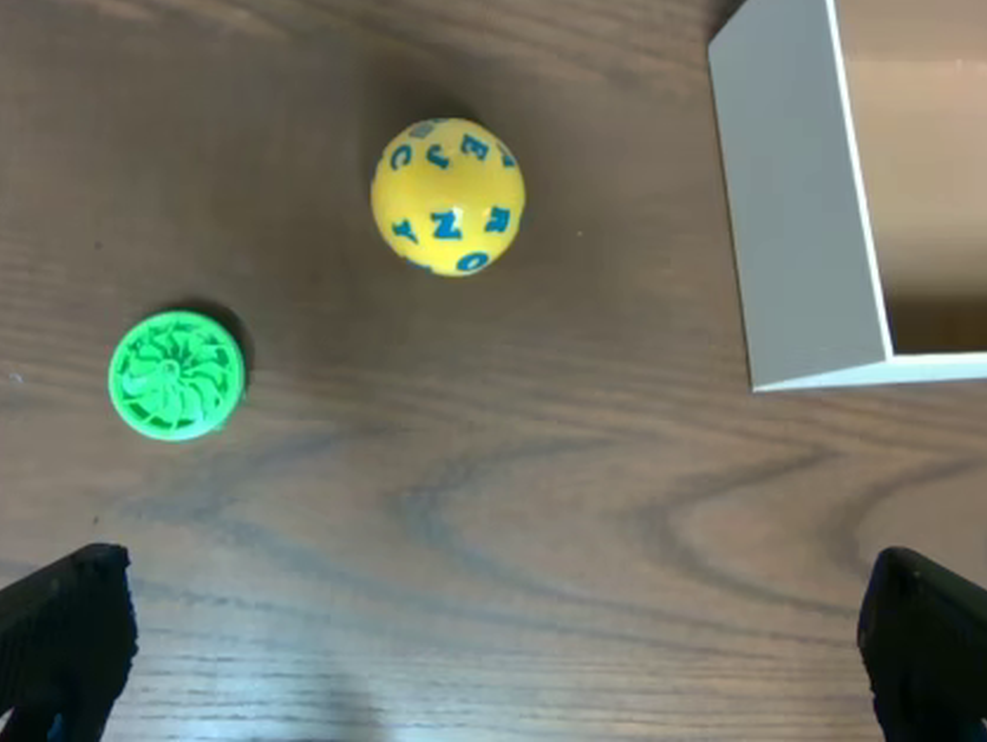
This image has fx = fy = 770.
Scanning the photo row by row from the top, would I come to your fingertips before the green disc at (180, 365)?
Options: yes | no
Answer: no
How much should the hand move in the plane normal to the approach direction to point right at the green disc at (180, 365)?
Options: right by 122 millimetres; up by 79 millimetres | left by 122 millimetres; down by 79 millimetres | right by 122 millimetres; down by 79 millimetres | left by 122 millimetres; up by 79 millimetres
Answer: left by 122 millimetres; down by 79 millimetres
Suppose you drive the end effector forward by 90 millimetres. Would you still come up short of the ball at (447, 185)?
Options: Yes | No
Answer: Yes
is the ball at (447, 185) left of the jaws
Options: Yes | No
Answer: Yes
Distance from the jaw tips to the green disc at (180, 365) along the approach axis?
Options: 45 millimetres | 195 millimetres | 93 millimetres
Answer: 195 millimetres
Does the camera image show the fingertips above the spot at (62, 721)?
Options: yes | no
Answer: yes
